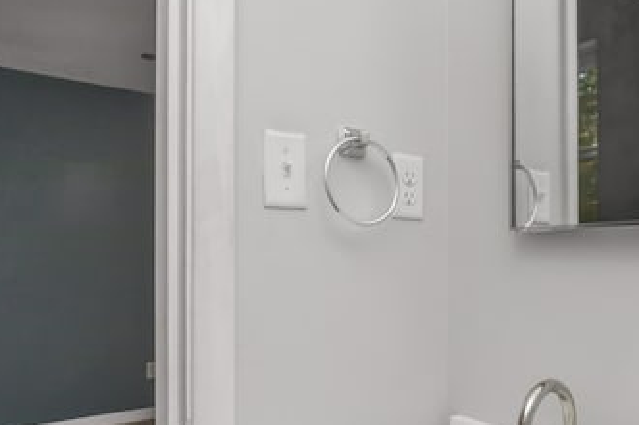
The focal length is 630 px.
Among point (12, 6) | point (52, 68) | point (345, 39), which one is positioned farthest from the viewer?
point (52, 68)

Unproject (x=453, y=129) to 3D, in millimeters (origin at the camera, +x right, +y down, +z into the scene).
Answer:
(262, -161, 1197)

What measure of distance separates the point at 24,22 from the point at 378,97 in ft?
9.33

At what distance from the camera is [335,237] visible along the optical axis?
1051 mm

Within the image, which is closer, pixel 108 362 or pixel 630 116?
pixel 630 116

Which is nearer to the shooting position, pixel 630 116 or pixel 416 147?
pixel 630 116

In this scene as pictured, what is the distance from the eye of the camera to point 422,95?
1176 millimetres

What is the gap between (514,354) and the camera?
1044 millimetres

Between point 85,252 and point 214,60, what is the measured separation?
3475mm

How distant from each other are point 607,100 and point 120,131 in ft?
12.4

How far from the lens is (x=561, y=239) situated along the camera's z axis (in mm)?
974

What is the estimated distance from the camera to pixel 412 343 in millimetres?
1138

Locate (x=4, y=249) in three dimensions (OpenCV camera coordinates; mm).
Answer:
(-1766, 217, 3916)

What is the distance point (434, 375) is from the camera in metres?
1.16

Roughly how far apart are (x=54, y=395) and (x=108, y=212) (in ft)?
3.77

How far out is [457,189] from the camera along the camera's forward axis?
119 centimetres

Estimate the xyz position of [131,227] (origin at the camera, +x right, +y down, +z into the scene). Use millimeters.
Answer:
(-1176, 105, 4271)

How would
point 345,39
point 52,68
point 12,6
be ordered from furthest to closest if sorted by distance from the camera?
point 52,68 > point 12,6 > point 345,39

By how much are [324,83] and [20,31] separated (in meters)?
2.97

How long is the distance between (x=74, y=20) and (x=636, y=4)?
10.0ft

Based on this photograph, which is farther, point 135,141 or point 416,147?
point 135,141

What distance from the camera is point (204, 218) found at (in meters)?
0.93

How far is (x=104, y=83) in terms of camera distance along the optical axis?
14.0 feet
